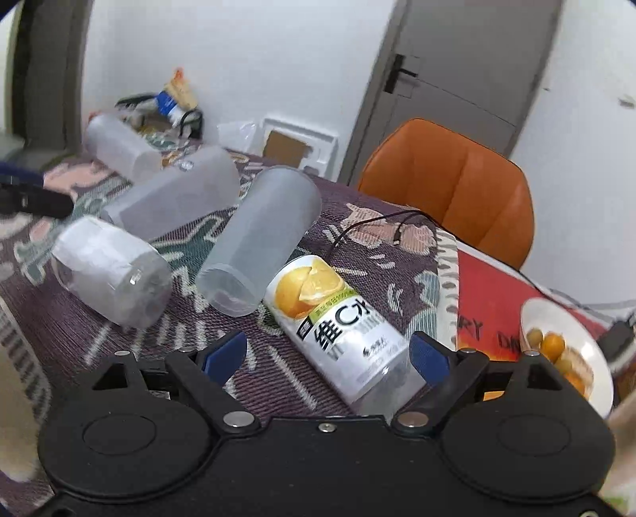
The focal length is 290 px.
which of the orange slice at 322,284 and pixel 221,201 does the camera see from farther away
pixel 221,201
